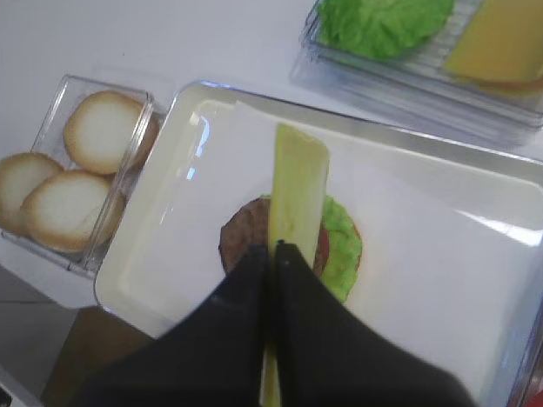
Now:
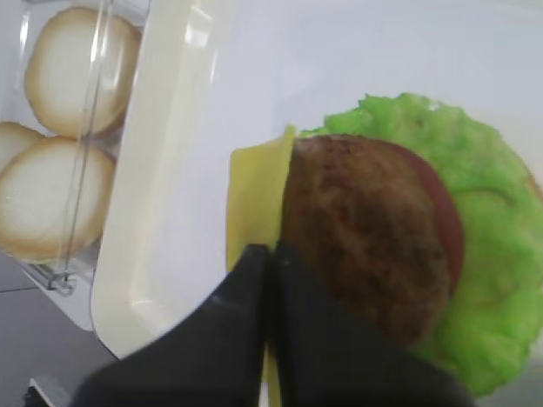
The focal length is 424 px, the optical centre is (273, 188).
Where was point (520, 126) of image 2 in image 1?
[354, 207]
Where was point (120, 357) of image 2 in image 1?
[118, 317]
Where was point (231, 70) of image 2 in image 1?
[215, 152]
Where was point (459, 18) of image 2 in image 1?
[335, 157]
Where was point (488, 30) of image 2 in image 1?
[346, 165]
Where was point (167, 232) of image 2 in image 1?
[154, 242]
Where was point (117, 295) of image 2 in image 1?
[111, 281]
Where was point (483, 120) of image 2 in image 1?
[340, 203]
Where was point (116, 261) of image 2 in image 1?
[115, 257]
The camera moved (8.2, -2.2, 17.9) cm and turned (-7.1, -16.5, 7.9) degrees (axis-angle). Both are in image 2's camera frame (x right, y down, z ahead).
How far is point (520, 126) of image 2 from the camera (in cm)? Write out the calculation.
In image 1: (354, 207)
Lens distortion: small
Without the rotation = (354, 207) rotated by (7.1, 16.5, -7.9) degrees = (491, 132)
Parallax in x = 491 - 520 = -29 px
Pixels from centre = 491 - 273 = 218 px
Depth = (focal length · move right - pixels from centre · move ahead) / parallax = (424 · 8.2 - 218 · 17.9) / (-29) = (3476.8 - 3902.2) / (-29) = -425.4 / (-29) = 14.7 cm
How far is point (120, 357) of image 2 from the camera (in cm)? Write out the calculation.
In image 1: (118, 317)
Lens distortion: small
Without the rotation = (118, 317) rotated by (7.1, 16.5, -7.9) degrees = (263, 266)
Parallax in x = 263 - 120 = 143 px
Pixels from centre = 263 - 273 = -10 px
Depth = (focal length · move right - pixels from centre · move ahead) / parallax = (424 · 8.2 - (-10) · 17.9) / 143 = (3476.8 - (-179)) / 143 = 3655.8 / 143 = 25.6 cm
